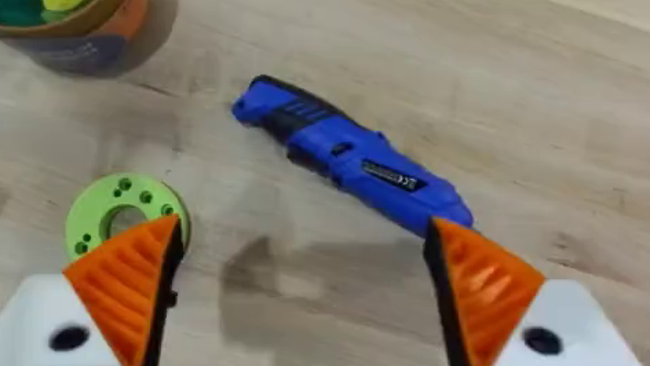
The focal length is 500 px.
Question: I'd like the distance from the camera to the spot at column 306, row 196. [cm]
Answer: 41.1 cm

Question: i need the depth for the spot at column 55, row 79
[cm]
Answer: 39.9 cm

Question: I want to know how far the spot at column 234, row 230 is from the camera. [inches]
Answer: 15.7 in

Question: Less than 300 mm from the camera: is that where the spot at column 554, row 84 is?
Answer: no

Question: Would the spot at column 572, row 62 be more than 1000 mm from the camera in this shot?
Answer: no

